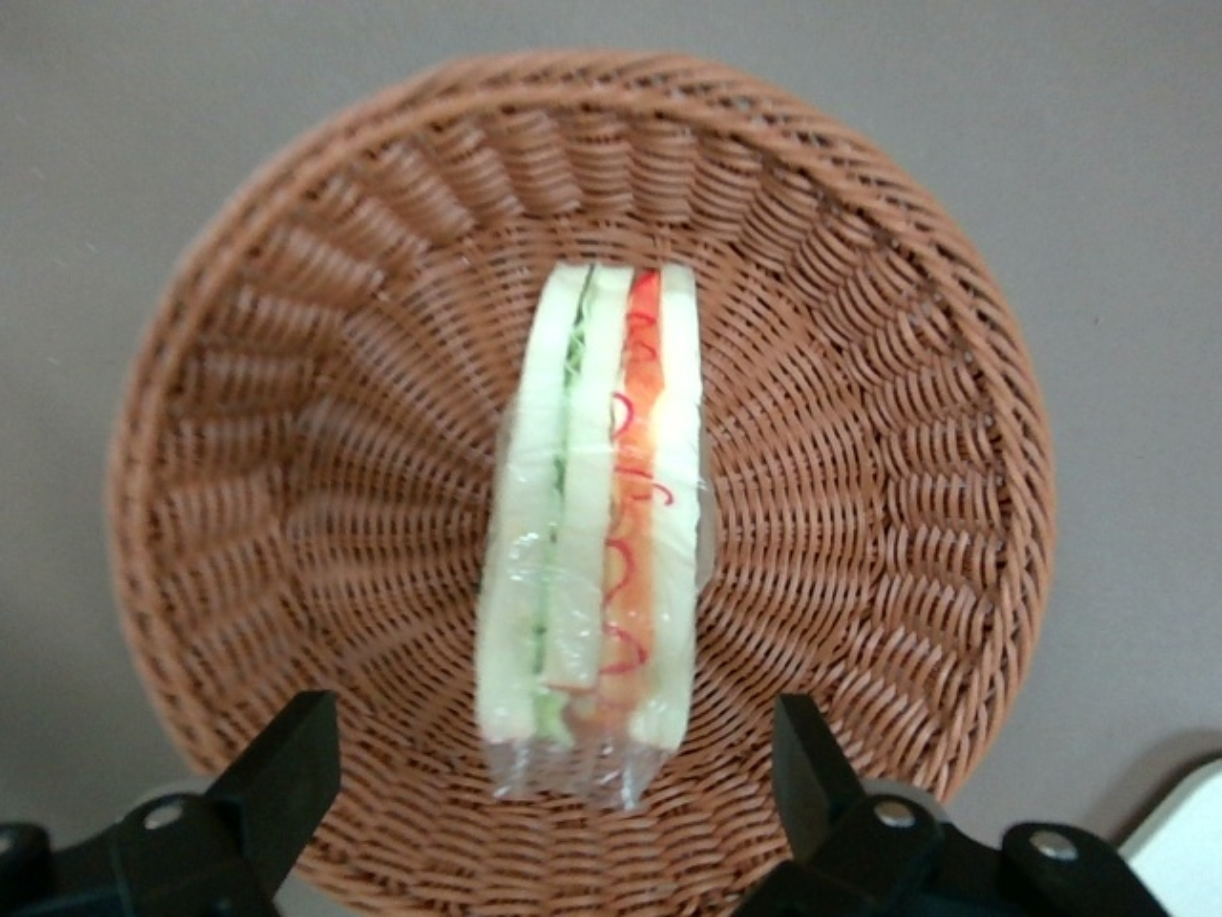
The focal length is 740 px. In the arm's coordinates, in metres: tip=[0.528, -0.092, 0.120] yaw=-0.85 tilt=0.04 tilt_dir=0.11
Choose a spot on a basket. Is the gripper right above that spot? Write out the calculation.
Basket: pixel (325, 377)
Going straight down, the gripper lands at: (561, 705)
Gap right in the picture ≈ -0.087 m
Gap up in the picture ≈ 0.071 m
Picture right, in the arm's axes = (cos(yaw), sin(yaw)) = (cos(-0.85), sin(-0.85)) = (0.660, -0.751)
Picture up, in the arm's axes = (-sin(yaw), cos(yaw)) = (0.751, 0.660)
Move = gap right × picture right + gap up × picture up = -0.087 × (0.660, -0.751) + 0.071 × (0.751, 0.660) = (-0.004, 0.112) m
Goal = tip + move = (0.528, -0.092) + (-0.004, 0.112) = (0.524, 0.020) m
Distance to move = √((-0.004)² + 0.112²) = 0.112 m
Lined up (within 0.02 m)? 0.112 ≥ 0.02, so no
